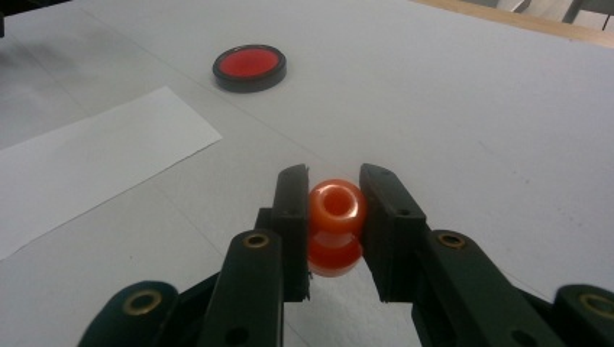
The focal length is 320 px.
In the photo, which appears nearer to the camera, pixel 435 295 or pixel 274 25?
pixel 435 295

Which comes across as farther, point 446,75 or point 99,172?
point 446,75

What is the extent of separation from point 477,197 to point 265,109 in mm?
170

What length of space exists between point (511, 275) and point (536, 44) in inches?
10.82

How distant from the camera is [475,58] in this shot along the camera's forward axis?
0.986 feet

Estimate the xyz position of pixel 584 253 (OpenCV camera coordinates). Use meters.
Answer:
(0.145, 0.042, 0.162)

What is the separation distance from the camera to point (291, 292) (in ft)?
0.258

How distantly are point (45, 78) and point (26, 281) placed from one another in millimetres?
244

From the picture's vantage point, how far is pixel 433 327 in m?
0.066

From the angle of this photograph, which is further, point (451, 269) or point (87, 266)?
point (87, 266)

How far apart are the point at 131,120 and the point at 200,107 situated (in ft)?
0.189

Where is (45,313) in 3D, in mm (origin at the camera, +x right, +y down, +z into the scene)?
(-129, 69, 155)

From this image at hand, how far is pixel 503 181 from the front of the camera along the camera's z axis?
0.197 m

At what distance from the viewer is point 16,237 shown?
0.186m

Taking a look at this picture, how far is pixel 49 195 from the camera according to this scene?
208 millimetres

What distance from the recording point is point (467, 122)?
0.238 m

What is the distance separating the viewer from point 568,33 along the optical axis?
0.367m
